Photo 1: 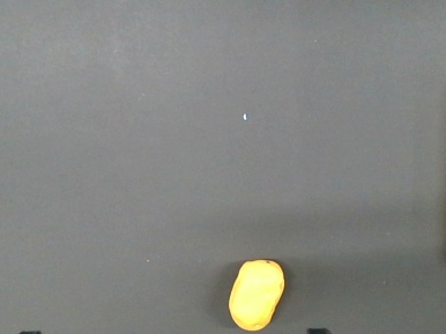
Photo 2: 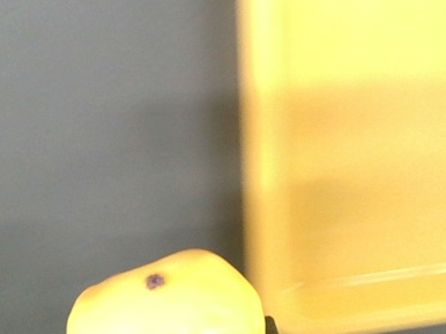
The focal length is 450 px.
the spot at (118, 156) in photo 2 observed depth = 10.9 in.
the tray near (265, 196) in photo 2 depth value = 10.7 in.
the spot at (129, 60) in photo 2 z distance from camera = 10.3 in.
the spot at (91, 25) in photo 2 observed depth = 9.9 in.
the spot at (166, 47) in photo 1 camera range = 21.4 in.
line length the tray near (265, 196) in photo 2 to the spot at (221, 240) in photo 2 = 2.1 in.
